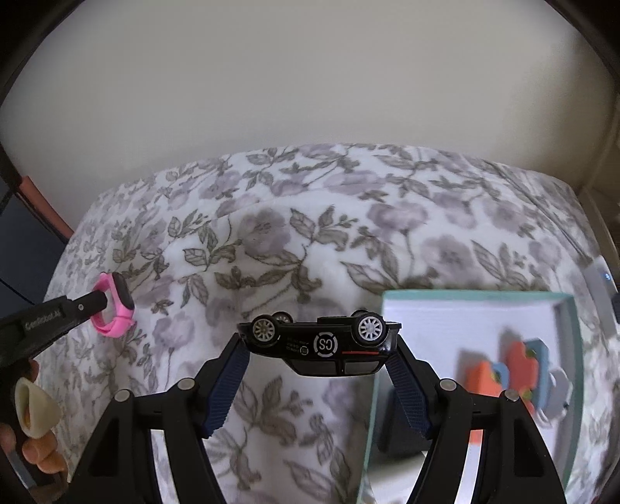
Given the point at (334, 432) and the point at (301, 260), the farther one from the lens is the point at (301, 260).
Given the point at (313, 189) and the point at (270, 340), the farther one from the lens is the point at (313, 189).
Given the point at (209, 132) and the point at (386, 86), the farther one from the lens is the point at (209, 132).
